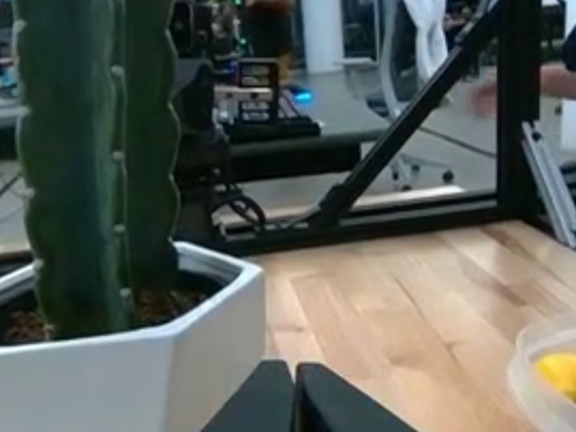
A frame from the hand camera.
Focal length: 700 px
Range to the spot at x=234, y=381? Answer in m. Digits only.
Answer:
0.313
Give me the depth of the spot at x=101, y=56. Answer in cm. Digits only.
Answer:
26.6
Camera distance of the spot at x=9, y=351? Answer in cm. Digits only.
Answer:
25.7
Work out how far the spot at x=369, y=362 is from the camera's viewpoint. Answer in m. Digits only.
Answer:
0.540
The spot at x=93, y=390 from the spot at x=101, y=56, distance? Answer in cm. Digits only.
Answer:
13.0
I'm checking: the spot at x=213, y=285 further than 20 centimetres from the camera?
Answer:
yep
